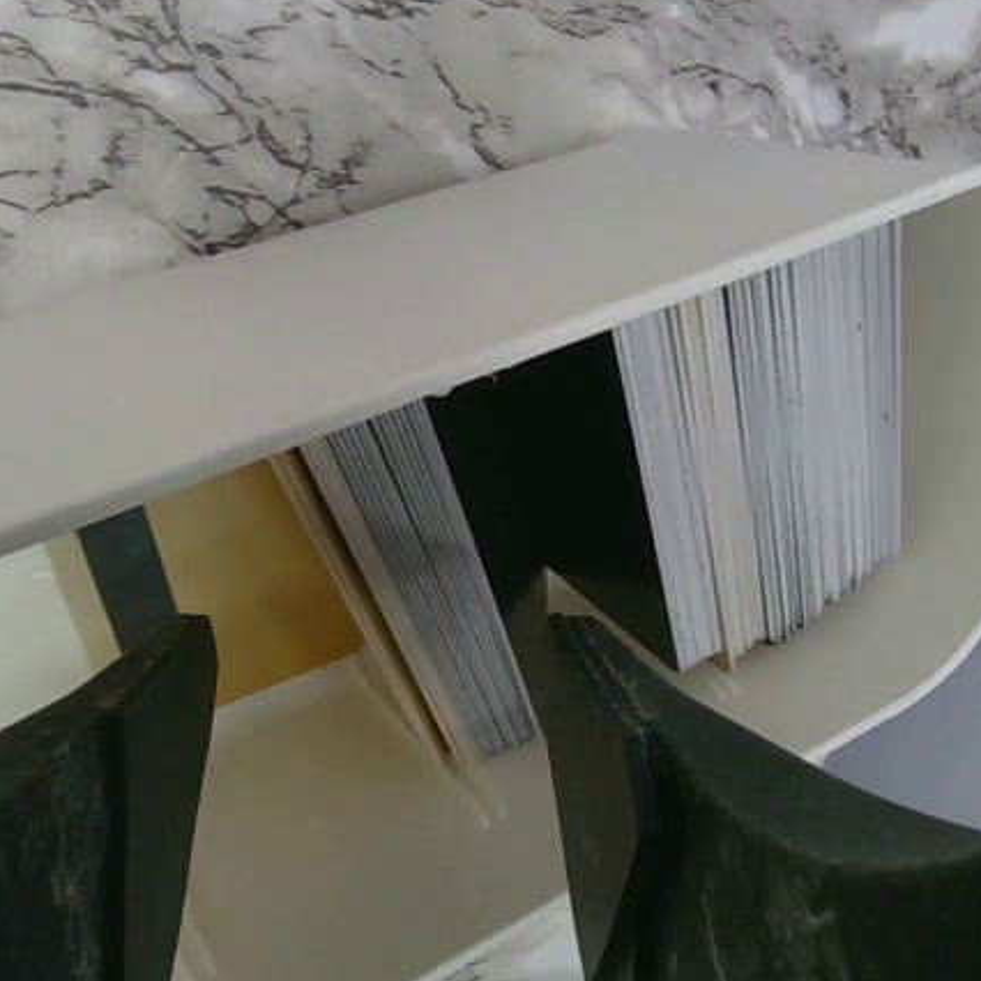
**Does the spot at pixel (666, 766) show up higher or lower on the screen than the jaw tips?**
Lower.

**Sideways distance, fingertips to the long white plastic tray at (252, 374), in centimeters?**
Left 1.4 cm.

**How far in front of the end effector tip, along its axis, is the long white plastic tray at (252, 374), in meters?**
0.010 m.

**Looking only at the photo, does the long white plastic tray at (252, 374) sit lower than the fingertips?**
No.

